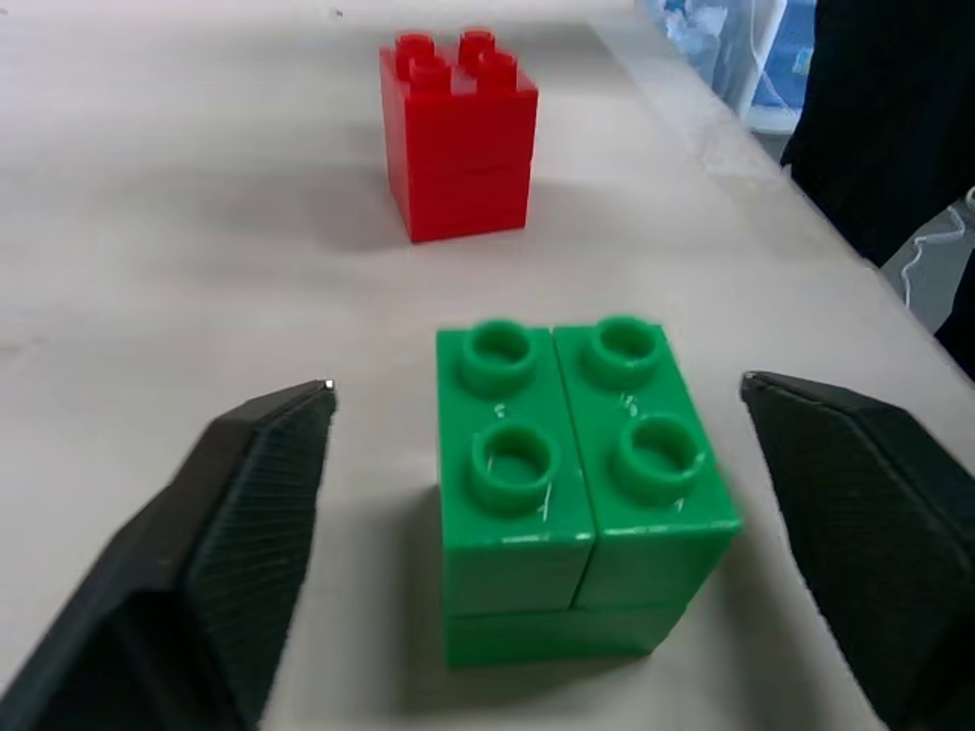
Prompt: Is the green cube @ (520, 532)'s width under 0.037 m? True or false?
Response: true

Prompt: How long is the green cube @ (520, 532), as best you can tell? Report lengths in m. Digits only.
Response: 0.038

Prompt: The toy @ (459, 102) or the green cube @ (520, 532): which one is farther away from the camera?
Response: toy

